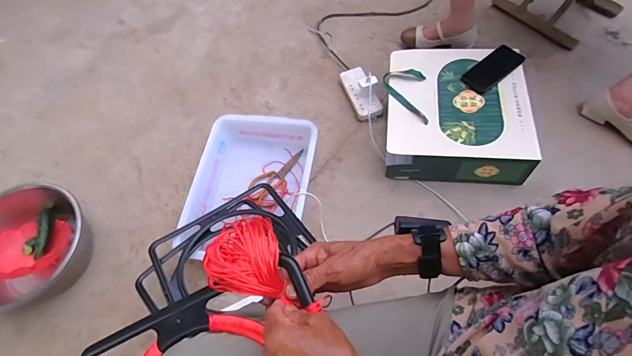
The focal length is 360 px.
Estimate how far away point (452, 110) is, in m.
0.919
